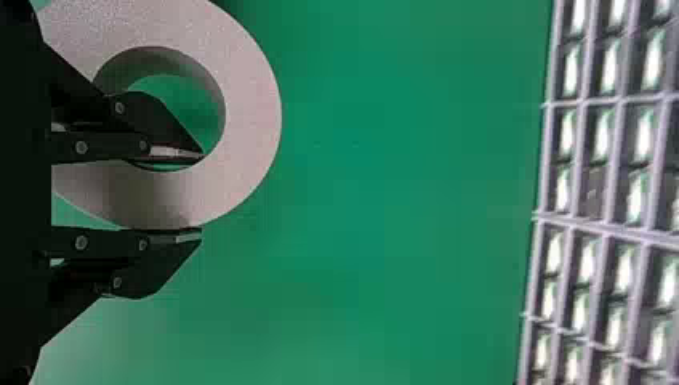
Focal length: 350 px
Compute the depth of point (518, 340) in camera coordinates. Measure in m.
Around 0.553 m.
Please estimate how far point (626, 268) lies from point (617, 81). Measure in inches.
Around 9.3 in.
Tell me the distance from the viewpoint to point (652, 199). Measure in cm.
Around 40.8 cm.
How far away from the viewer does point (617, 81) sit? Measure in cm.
Around 42.2 cm.
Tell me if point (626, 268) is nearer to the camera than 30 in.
Yes.
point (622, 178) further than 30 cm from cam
Yes.
